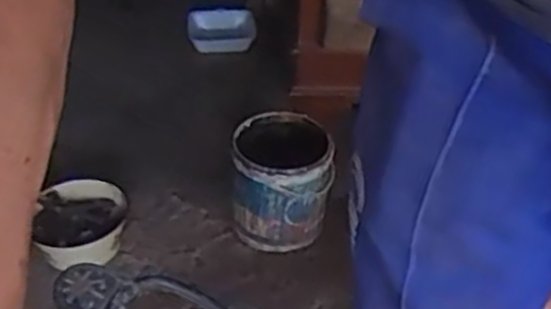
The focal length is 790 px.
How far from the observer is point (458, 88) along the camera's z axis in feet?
1.637

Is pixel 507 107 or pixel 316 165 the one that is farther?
pixel 316 165

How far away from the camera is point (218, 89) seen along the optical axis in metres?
1.978

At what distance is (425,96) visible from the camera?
1.664 feet

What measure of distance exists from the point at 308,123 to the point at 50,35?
109.7 cm

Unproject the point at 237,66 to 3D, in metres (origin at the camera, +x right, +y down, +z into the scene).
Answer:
(-0.096, -0.222, 2.008)

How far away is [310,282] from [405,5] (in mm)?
934

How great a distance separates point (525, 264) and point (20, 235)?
34.3cm

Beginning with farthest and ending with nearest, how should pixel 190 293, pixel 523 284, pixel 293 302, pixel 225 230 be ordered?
1. pixel 225 230
2. pixel 293 302
3. pixel 523 284
4. pixel 190 293

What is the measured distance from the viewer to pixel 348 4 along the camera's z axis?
4.807 ft

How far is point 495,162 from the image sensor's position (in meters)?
0.495

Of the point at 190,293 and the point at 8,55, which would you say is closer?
the point at 8,55

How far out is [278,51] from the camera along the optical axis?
80.94 inches

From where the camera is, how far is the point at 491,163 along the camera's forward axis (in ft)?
1.627

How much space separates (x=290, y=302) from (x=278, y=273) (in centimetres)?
6.6

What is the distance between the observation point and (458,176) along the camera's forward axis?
0.508m

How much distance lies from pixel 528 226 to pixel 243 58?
5.064 feet

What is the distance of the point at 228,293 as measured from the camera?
1352mm

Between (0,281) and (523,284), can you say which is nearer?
(0,281)

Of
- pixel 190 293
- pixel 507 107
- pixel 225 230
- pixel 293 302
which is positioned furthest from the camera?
pixel 225 230

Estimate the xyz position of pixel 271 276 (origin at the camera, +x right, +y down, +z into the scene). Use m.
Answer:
(-0.006, 0.214, 1.387)

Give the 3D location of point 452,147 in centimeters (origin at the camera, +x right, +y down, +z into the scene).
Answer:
(11.3, -0.4, 50.5)

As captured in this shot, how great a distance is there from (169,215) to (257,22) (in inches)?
29.80
